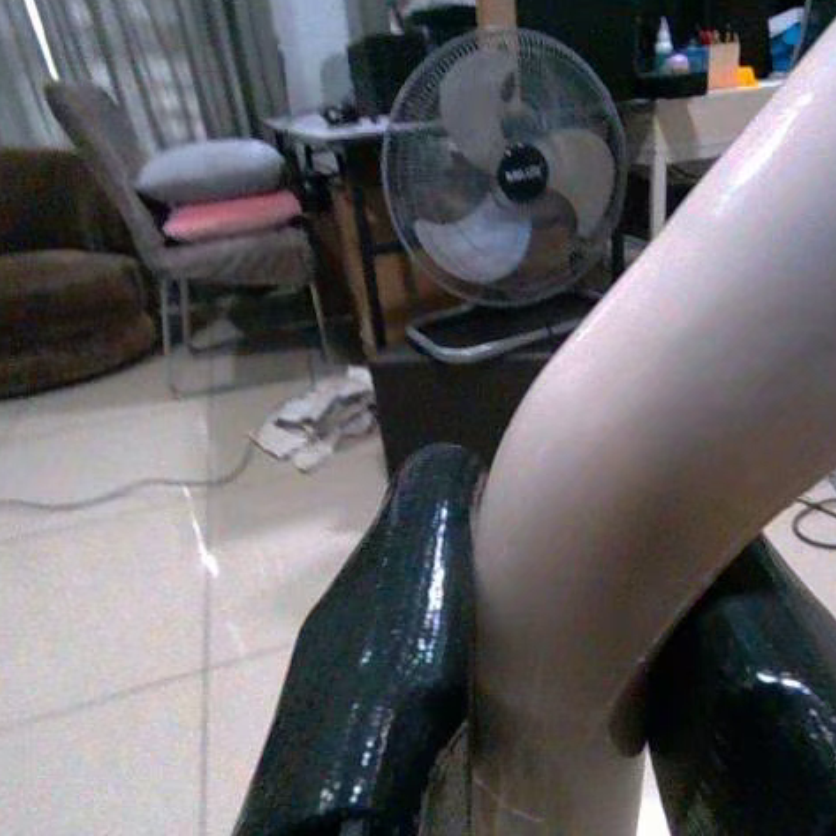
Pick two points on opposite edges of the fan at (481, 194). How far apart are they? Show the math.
True size ≈ 41.5 cm
Opposite edges: (389, 210), (625, 171)
Apparent size = sqrt((625 - 389)^2 + (210 - 171)^2) = 239 px
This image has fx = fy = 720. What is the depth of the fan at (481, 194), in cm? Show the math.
Distance from the camera = focal length * true size / apparent size = 720 * 41.5 / 239 = 125.0 cm
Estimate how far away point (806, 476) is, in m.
0.06
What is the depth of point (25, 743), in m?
0.92
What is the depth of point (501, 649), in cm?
6.5
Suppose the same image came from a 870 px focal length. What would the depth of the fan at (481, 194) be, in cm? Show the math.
Distance from the camera = focal length * true size / apparent size = 870 * 41.5 / 239 = 151.1 cm
